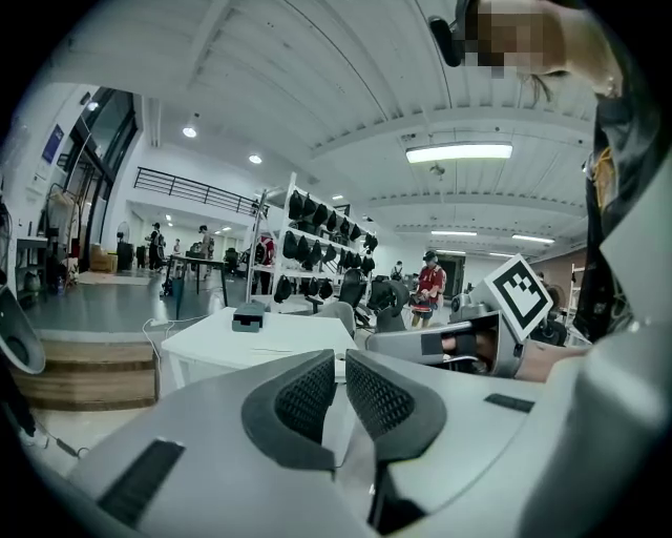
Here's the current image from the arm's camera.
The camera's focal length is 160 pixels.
Query: depth of pixel (419, 165)
Result: approx. 204 cm
Query: depth of pixel (253, 342)
Result: approx. 60 cm
Query: depth of pixel (446, 144)
Result: approx. 119 cm
Query: depth of pixel (244, 345)
Result: approx. 56 cm
Query: depth of pixel (381, 170)
Result: approx. 239 cm
